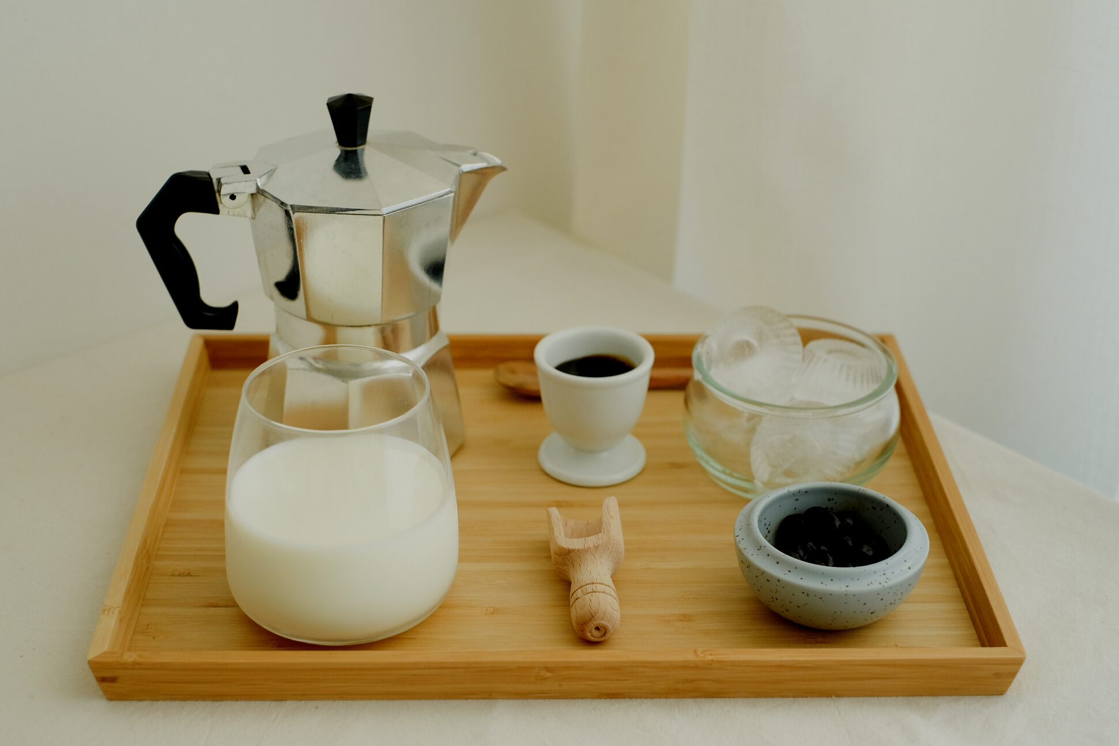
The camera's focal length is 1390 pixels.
Please compute the straight-line distance between the wooden scoop at 531,385 and the glass bowl at 791,430. No need to be exact. Don't use digits.

one hundred fifty-one millimetres

Please compute the straight-line distance between the speckled gray bowl at 819,580 and the wooden tray at 518,576. No need to be exact. Don't use digits.

one hundred twenty-five millimetres

Please compute the straight-line distance between pixel 428,74 and the stovetop espresso maker at 338,238. No need to be exact. Don't use digits.

three hundred thirty-three millimetres

Please compute the straight-line distance between the glass of milk at 339,497 and pixel 737,603. No need to be exact. Don't use digits.

one hundred sixty-seven millimetres

Please compute the straight-line distance between pixel 883,206 and pixel 591,88. No need to be exact. Don't use digits.

two hundred twenty-one millimetres

Is pixel 591,88 more distant from the camera than 2100 millimetres? Reply YES or NO.

NO

